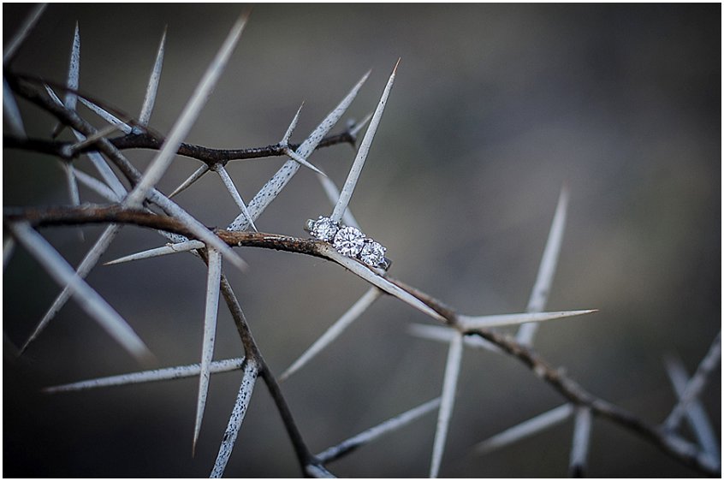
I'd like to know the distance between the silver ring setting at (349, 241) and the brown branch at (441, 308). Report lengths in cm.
3.1 cm
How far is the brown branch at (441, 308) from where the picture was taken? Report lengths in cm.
15.6 cm
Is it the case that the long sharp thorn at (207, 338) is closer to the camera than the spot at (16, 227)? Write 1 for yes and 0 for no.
0
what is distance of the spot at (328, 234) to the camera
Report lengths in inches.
5.4 in
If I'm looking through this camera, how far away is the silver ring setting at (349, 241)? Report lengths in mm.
136 mm
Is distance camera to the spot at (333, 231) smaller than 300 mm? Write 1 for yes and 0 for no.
1
